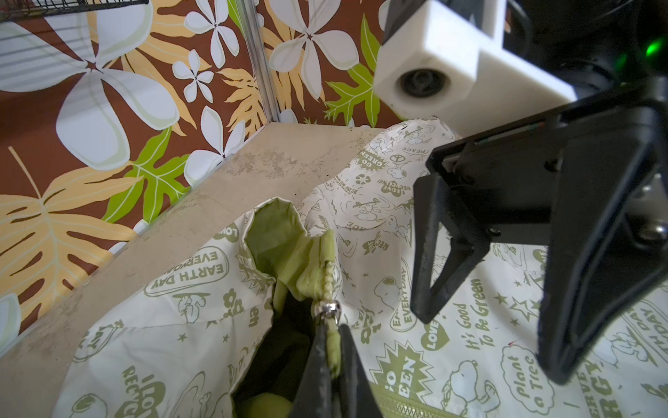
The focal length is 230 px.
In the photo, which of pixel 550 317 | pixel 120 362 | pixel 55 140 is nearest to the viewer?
pixel 550 317

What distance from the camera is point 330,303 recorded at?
0.10m

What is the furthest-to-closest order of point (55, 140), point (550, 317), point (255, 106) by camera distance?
point (255, 106)
point (55, 140)
point (550, 317)

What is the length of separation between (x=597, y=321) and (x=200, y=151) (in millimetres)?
614

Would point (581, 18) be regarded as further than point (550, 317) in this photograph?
Yes

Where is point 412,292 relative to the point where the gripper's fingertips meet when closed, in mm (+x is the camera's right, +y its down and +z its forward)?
(44, -7, 33)

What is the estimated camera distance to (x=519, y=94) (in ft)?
0.34

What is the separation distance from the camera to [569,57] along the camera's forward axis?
0.13 meters

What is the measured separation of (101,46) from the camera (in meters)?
0.34

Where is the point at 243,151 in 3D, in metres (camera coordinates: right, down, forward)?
(-0.219, -0.128, 0.577)

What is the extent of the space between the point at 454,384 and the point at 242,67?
723mm

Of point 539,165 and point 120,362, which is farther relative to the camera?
point 120,362

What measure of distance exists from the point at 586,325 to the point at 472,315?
0.649 ft

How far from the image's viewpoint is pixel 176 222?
0.41m

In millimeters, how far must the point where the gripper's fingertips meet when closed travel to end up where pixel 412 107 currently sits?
100

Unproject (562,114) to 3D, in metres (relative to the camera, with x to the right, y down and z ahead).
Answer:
(0.102, -0.038, 0.103)

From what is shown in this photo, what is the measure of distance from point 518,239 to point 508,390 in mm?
145

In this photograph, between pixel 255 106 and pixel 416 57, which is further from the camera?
pixel 255 106

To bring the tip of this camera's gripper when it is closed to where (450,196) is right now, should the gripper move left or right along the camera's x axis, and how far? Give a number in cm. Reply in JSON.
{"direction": "right", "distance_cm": 7.4}

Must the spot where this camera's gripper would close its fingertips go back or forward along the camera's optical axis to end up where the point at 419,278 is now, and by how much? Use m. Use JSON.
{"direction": "forward", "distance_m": 0.033}

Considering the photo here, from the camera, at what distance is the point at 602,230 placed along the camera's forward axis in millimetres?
75

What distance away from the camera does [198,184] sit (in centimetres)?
52.5

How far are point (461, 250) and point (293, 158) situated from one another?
427 millimetres

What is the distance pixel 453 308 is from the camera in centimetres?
25.6

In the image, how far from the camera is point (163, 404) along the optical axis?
181 mm

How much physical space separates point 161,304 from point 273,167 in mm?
335

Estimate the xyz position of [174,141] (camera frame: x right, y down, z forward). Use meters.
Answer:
(-0.317, -0.123, 0.470)
